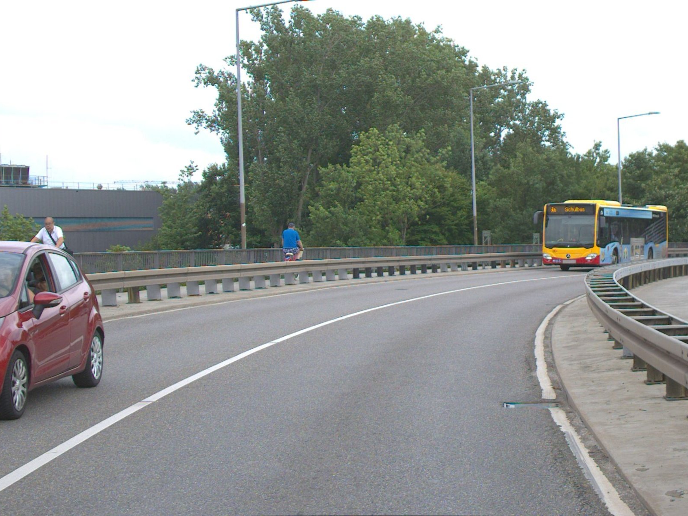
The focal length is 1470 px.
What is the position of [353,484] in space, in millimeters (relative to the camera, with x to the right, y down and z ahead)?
(55, 1371, 8973)

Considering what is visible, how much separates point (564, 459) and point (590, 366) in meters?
6.20

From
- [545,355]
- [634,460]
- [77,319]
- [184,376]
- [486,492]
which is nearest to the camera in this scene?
[486,492]

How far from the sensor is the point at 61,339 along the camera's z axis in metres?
12.8

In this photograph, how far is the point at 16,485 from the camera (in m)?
8.70

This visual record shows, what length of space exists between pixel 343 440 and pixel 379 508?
254 cm

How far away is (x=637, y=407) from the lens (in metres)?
12.0

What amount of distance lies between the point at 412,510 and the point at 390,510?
12 centimetres

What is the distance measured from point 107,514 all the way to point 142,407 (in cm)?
464

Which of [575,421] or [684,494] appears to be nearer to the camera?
[684,494]

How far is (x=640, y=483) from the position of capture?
874cm

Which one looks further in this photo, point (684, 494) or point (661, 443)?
point (661, 443)

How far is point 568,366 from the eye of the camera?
16.5 metres

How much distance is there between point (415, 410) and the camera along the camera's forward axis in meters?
12.6

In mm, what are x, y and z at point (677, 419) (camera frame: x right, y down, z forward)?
(2509, 1205, 11039)

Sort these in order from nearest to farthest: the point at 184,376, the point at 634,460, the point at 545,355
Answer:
1. the point at 634,460
2. the point at 184,376
3. the point at 545,355

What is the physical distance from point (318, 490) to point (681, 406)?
13.9 feet

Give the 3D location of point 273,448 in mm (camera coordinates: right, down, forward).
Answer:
(-488, 1311, 10206)

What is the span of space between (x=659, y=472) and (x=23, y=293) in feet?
20.2

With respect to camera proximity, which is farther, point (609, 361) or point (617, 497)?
point (609, 361)

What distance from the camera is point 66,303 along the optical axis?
42.8 ft

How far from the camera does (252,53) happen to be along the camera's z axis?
46.0m

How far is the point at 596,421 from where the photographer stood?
11636 millimetres
